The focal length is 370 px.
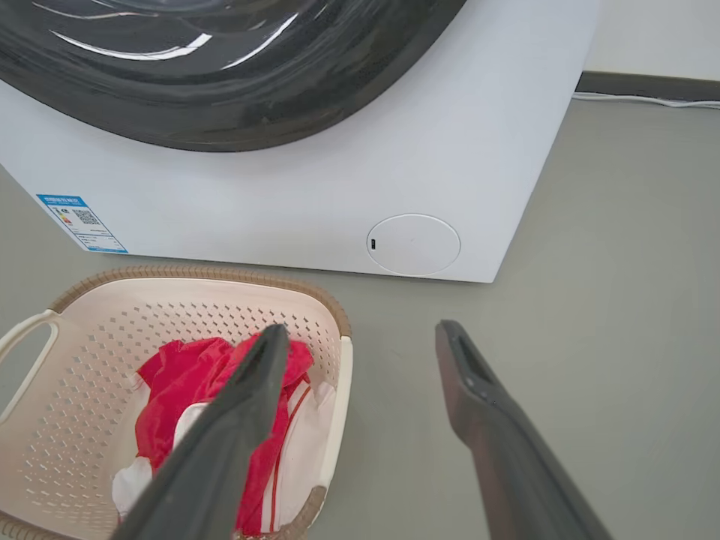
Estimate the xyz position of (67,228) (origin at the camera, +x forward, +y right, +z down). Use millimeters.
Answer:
(549, -442, -63)

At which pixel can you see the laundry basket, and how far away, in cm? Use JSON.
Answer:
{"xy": [100, 353], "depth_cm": 40.9}

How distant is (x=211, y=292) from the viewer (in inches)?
16.03

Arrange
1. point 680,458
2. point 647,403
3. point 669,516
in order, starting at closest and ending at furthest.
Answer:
1. point 669,516
2. point 680,458
3. point 647,403

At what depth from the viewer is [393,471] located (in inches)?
14.83

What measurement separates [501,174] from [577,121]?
0.468m

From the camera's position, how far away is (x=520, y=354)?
1.496 ft

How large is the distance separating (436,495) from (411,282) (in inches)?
11.06

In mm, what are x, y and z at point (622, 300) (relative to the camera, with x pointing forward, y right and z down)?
(501, 360, 42)

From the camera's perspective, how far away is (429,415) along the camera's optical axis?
414mm

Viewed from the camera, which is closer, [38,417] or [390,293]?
[38,417]

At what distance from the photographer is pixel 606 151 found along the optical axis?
68.6 centimetres

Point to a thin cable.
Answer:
(700, 104)

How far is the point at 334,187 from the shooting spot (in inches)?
17.08

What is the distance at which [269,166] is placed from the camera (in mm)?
418

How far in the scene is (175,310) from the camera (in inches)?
17.15

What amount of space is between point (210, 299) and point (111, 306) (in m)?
0.111

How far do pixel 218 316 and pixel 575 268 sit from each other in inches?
19.70

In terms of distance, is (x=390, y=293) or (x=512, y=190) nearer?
(x=512, y=190)
